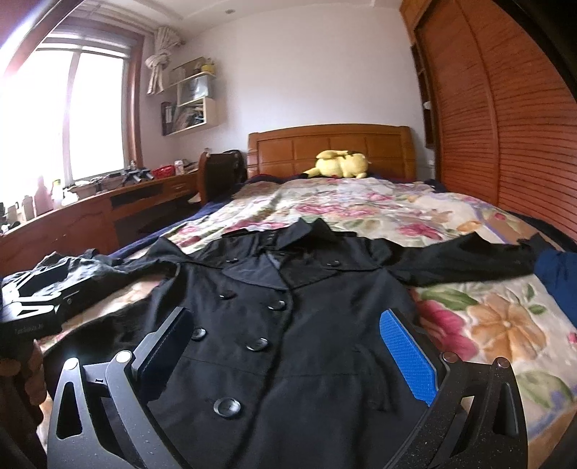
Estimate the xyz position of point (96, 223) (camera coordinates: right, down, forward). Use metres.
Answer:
(-1.021, -0.120, 0.874)

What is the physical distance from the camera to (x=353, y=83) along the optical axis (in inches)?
57.82

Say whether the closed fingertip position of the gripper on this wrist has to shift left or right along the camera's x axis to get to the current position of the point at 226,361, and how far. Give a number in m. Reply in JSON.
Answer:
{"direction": "left", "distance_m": 0.068}

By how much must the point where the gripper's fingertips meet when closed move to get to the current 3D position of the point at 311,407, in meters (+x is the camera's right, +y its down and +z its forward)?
(0.019, 0.101, 0.026)

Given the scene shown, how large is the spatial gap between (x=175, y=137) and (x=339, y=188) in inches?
67.61

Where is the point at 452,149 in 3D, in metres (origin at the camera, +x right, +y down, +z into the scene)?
(1.017, -0.599, 1.019)

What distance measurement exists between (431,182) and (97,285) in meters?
1.728

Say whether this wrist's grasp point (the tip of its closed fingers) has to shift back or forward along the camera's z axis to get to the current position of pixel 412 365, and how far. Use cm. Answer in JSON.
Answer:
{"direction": "back", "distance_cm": 5.6}

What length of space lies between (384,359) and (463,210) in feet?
2.148

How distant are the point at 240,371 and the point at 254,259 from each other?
11.56 inches

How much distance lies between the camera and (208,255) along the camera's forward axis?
19.39 inches

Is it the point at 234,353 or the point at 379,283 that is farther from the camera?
the point at 379,283

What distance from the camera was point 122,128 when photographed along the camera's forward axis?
4.361ft

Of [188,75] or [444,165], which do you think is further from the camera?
[188,75]

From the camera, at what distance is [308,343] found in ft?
0.783

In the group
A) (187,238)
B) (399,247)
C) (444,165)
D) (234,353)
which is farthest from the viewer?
(444,165)

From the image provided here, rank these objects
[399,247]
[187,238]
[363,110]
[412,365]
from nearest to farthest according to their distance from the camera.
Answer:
[412,365] → [399,247] → [187,238] → [363,110]

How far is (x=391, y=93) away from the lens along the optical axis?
1421 mm

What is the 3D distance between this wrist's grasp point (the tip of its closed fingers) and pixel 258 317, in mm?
182

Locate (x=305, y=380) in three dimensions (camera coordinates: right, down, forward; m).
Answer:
(0.017, 0.127, 0.187)

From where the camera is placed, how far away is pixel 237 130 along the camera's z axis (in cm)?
182.0

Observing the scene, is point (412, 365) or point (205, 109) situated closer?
point (412, 365)

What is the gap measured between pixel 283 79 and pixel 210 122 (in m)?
0.755

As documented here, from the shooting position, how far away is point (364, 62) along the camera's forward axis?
135.9 centimetres

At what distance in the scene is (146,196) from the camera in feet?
4.243

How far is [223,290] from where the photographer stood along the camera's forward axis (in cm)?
37.3

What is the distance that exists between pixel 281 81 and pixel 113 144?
1.542 metres
